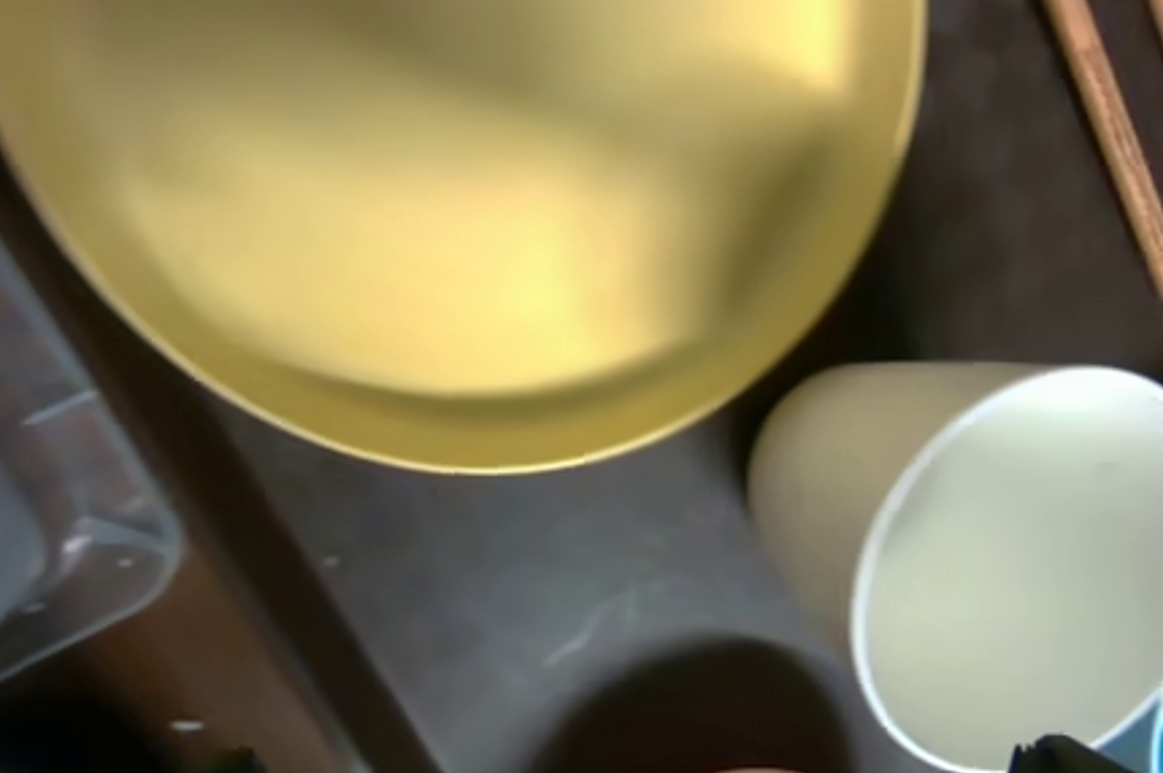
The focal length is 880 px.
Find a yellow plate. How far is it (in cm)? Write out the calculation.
Position in the image: (474, 217)
Opposite edges: (55, 232), (869, 232)
Span in pixels = 869 - 55 = 814 px
Real span: about 16.7 cm
Depth = focal length * real span / span in pixels = 880 * 16.7 / 814 = 18.1 cm
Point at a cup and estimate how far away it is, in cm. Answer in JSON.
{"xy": [991, 495], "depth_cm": 20.9}
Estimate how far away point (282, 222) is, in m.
0.188
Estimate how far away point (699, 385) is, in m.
0.204
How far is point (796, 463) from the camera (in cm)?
19.1
